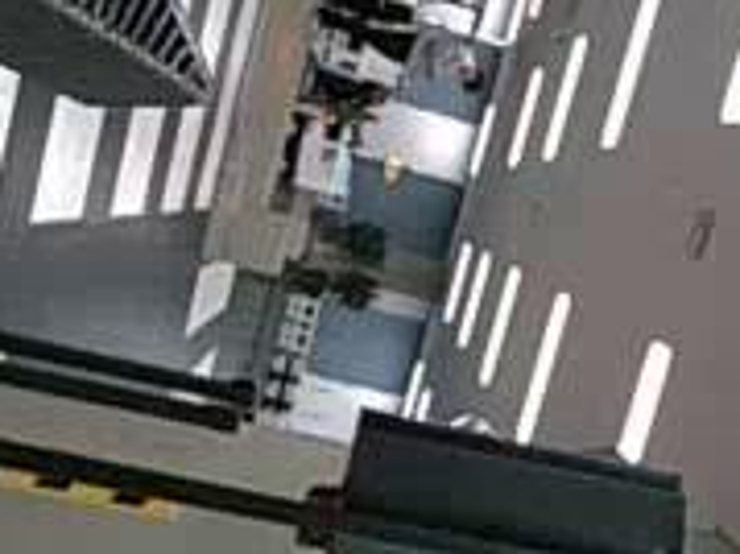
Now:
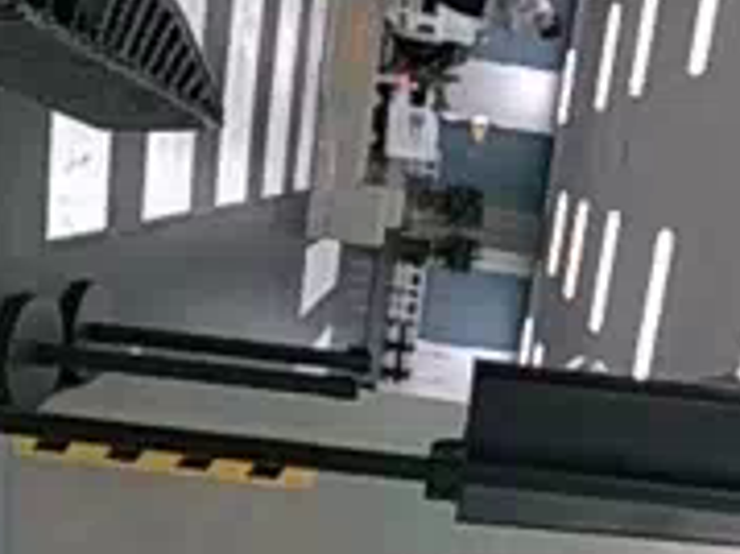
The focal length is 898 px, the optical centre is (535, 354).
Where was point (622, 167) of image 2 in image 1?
[528, 226]
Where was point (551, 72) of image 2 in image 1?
[469, 124]
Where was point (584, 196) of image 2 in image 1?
[488, 249]
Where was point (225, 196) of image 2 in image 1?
[121, 207]
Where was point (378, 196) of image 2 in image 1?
[281, 224]
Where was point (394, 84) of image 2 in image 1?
[311, 115]
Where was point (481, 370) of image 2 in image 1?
[366, 419]
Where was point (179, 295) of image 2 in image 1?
[58, 303]
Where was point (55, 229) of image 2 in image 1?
out of view
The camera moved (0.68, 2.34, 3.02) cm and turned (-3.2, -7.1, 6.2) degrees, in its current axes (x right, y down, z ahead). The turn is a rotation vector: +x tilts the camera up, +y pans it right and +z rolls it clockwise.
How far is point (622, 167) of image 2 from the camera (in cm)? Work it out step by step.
Match in image 1: (528, 226)
Lens distortion: small
Corrected for the turn = (528, 226) rotated by (3.2, 7.1, -6.2) degrees = (623, 169)
Disparity in y = 169 - 167 = 2 px, too small to triangulate
Depth by eye ~ 834.1 cm
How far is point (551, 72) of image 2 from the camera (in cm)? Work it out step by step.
Match in image 1: (469, 124)
Lens distortion: small
Corrected for the turn = (469, 124) rotated by (3.2, 7.1, -6.2) degrees = (553, 73)
Disparity in x = 553 - 551 = 2 px, too small to triangulate
Depth by eye ~ 886.8 cm
